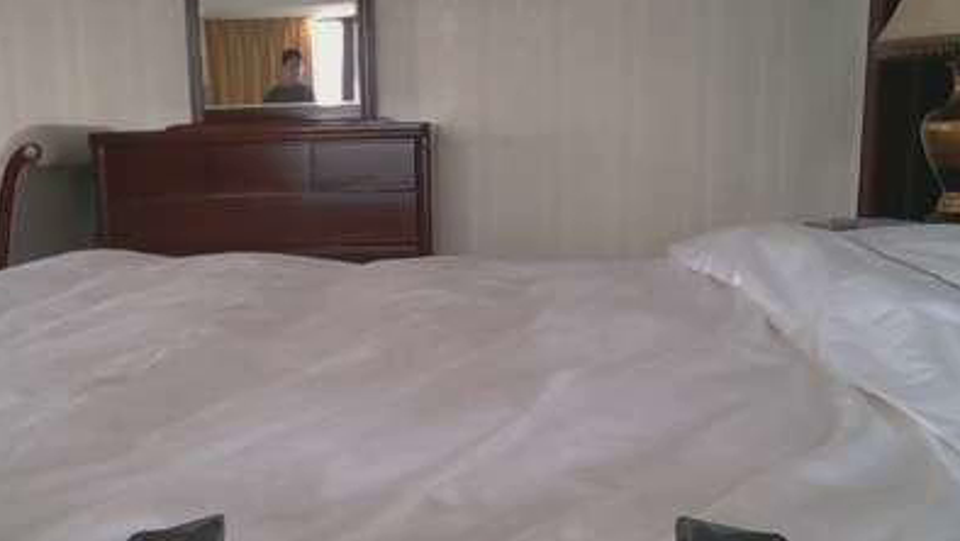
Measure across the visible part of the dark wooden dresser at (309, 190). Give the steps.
Actual span ≈ 114.0 cm
Opposite edges: (98, 190), (427, 190)
Span in pixels = 427 - 98 = 329 px
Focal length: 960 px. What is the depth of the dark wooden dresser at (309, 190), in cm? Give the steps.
Depth = focal length * actual span / span in pixels = 960 * 114.0 / 329 = 332.6 cm
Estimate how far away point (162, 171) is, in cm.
327.2
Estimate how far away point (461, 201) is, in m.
3.685
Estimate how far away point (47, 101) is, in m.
3.743
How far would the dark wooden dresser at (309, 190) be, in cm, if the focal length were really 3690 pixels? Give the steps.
Depth = focal length * actual span / span in pixels = 3690 * 114.0 / 329 = 1278.6 cm
